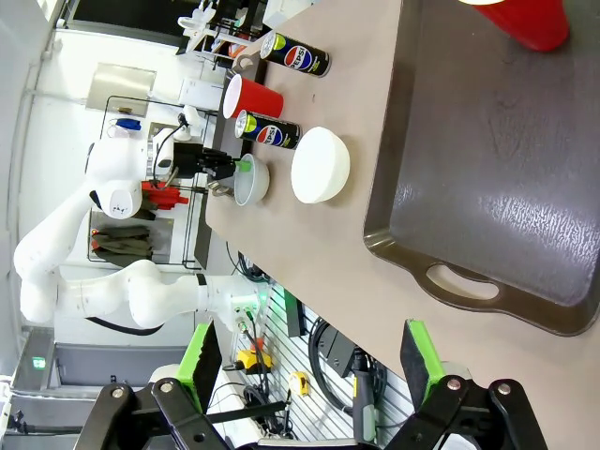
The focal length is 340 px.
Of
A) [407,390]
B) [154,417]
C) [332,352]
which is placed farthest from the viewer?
[332,352]

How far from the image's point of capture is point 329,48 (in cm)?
55.1

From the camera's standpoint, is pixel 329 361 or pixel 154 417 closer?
pixel 154 417

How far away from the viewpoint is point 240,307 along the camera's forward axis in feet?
3.287

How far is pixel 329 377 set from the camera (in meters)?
0.723

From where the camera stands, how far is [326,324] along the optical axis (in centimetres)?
73.0

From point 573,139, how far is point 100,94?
446.7 centimetres

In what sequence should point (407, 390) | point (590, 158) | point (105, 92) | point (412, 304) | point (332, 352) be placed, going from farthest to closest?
1. point (105, 92)
2. point (332, 352)
3. point (407, 390)
4. point (412, 304)
5. point (590, 158)

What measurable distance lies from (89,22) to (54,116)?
1.259 metres

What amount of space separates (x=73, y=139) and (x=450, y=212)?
14.541 feet

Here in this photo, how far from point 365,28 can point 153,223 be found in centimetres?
412.1

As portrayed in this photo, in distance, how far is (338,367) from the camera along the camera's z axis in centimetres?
68.5

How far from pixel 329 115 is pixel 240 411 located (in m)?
0.626

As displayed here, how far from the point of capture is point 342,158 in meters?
0.454

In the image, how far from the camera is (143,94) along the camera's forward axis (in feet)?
11.860

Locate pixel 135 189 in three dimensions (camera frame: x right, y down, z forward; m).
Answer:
(-0.328, -0.083, 0.602)

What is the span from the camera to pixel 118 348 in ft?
13.929

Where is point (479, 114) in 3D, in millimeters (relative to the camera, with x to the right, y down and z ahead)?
(179, -121, 303)

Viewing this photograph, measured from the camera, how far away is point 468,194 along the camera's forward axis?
31.6 centimetres

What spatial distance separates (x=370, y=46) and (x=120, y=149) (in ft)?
1.555

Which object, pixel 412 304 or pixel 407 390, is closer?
pixel 412 304

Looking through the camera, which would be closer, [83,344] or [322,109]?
[322,109]

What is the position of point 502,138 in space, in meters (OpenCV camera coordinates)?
(0.190, -0.091, 0.280)
